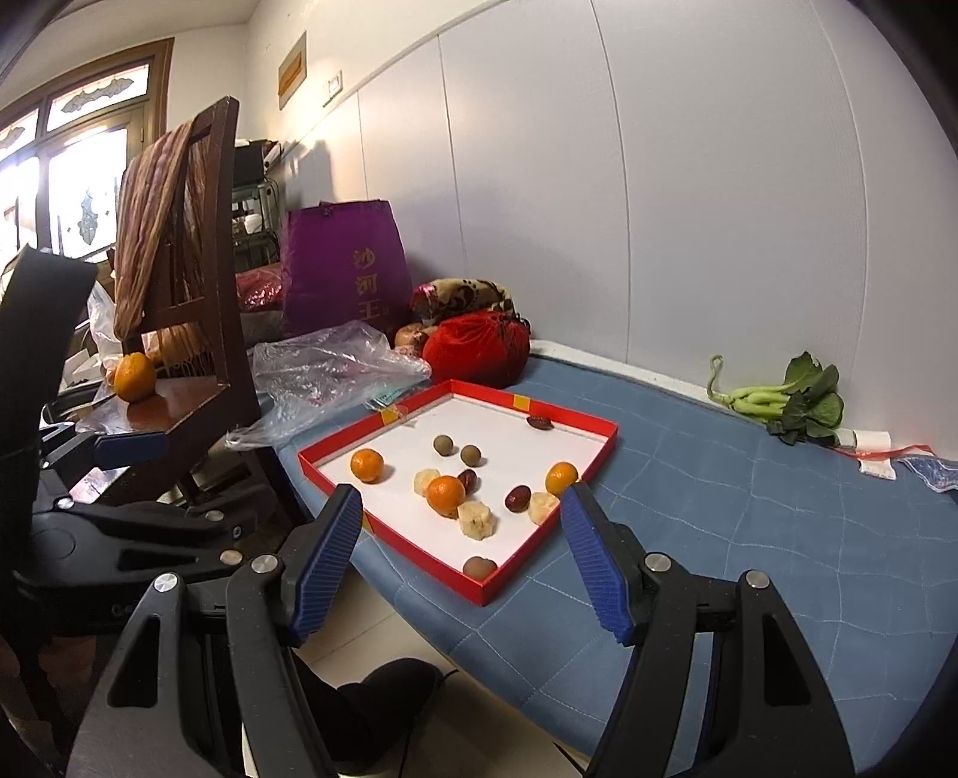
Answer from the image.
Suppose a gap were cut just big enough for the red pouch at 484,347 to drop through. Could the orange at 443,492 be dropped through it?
Yes.
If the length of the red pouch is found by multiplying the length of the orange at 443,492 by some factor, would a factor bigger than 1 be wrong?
No.
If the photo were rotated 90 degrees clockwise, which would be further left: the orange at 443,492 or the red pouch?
The orange.
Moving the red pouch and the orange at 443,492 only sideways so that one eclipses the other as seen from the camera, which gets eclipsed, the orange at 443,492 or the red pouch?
The red pouch.
